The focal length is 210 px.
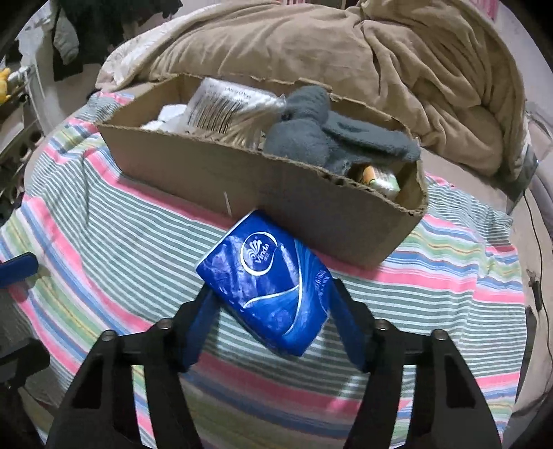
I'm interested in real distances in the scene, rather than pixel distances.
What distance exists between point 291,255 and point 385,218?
0.177 feet

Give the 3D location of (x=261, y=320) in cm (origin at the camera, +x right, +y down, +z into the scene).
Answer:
(-0.6, 4.7, 9.9)

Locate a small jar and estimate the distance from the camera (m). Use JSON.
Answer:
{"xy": [380, 180], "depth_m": 0.116}

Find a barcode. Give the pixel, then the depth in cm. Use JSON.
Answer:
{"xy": [225, 107], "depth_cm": 12.8}

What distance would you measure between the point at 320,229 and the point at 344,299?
4.4cm

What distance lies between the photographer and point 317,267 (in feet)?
0.39

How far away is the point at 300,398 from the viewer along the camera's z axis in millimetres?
98

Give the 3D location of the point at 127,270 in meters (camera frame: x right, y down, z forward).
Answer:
(-0.110, 0.033, 0.130)

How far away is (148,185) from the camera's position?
170mm

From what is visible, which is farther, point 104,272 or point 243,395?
point 104,272

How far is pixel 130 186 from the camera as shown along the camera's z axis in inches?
6.71

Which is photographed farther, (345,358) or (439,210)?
(439,210)

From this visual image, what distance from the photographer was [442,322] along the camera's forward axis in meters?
0.11

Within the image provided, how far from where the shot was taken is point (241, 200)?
13.0cm

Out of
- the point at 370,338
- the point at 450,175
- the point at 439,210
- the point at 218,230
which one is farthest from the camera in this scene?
the point at 450,175

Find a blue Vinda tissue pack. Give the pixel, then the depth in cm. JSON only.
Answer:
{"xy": [268, 280], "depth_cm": 10.7}

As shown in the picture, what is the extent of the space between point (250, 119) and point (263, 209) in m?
0.07

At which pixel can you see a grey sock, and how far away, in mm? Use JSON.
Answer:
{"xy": [325, 135], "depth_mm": 128}

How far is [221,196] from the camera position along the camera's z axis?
0.14 meters

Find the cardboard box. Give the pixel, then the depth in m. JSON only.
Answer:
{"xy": [241, 180], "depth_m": 0.114}

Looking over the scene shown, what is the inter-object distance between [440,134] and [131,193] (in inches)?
19.02

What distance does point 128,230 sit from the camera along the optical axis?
0.476ft
